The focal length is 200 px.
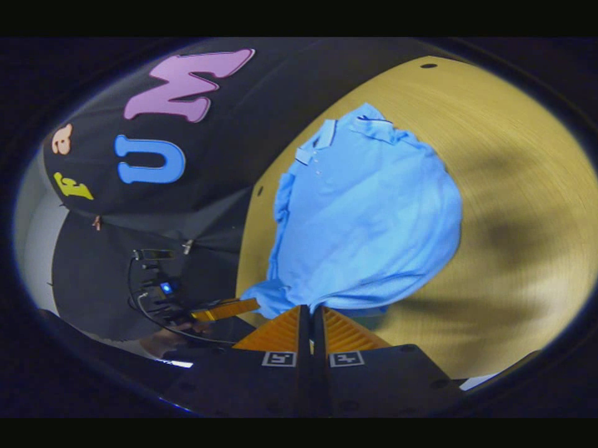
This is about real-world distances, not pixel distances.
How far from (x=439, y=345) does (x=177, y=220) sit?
1.037 metres

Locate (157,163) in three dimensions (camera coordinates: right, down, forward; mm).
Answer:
(-563, -274, 590)

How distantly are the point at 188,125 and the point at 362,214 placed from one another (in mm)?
639

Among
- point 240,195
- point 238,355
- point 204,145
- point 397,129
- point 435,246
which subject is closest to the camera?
point 238,355

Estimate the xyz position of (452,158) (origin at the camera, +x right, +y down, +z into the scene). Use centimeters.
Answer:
(17.8, -8.9, 16.4)

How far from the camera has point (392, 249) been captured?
0.188 meters

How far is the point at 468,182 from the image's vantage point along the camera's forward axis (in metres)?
0.143

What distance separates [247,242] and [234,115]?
1.817ft

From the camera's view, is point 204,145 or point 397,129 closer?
point 397,129

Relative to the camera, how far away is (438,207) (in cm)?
16.2

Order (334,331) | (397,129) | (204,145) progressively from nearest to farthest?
(334,331)
(397,129)
(204,145)

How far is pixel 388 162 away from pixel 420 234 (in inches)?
5.36

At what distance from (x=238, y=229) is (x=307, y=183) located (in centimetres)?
67.1

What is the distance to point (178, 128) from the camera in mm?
497

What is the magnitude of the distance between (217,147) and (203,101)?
229 mm

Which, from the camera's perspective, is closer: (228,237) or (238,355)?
(238,355)

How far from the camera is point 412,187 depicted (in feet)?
0.649

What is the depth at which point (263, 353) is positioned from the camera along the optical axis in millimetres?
69

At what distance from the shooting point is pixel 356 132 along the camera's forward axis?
34.0cm

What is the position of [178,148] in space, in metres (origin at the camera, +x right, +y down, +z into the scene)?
(-0.449, -0.319, 0.573)

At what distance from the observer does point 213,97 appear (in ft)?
1.420

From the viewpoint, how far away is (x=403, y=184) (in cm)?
21.0

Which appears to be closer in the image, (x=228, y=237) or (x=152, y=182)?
(x=152, y=182)
